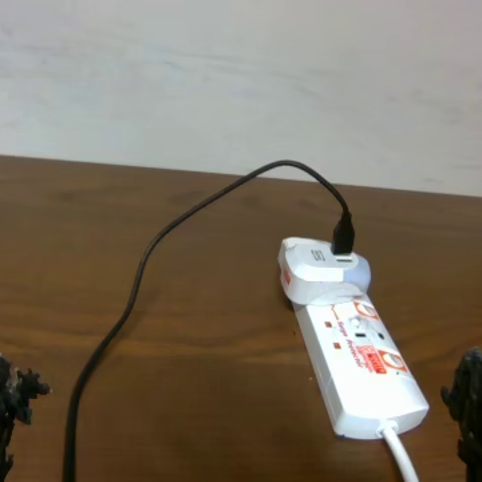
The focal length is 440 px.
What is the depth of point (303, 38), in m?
0.540
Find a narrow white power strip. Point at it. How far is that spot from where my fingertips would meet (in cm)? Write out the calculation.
Where the fingertips would meet: pixel (224, 398), depth ≈ 9.5 cm
Narrow white power strip: pixel (376, 403), depth ≈ 27.6 cm
Forward = object depth − fingertip depth = 27.6 − 9.5 = 18.1 cm
Right of the fingertips ≈ 9.7 cm
Down from the fingertips ≈ 7.0 cm
Straight-line distance = √(forward² + right² + down²) = √(18.1² + 9.7² + 7.0²) = 21.7 cm
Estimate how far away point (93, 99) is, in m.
0.558
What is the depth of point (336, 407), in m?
0.281
